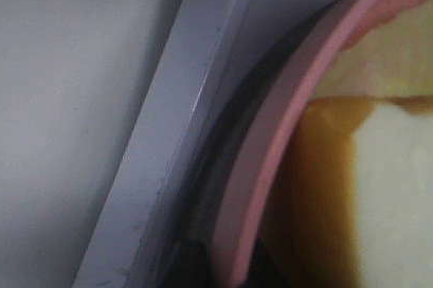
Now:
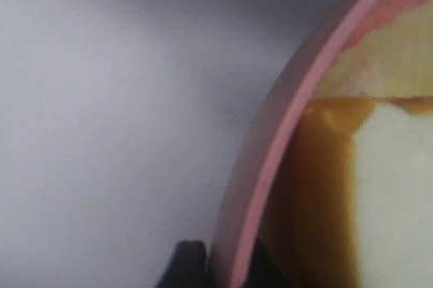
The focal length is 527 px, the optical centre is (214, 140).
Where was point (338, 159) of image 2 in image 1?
moved
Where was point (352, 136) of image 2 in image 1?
moved
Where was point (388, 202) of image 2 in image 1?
moved
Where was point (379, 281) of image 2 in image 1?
moved
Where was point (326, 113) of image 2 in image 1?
moved
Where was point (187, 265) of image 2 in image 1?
on the gripper
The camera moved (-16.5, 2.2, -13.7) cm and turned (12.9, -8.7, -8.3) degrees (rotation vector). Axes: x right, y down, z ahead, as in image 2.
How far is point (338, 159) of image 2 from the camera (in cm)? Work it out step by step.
In image 1: it moved, so can't triangulate
Estimated depth ≈ 10.9 cm
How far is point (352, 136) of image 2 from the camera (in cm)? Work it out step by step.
In image 1: it moved, so can't triangulate
Estimated depth ≈ 10.8 cm
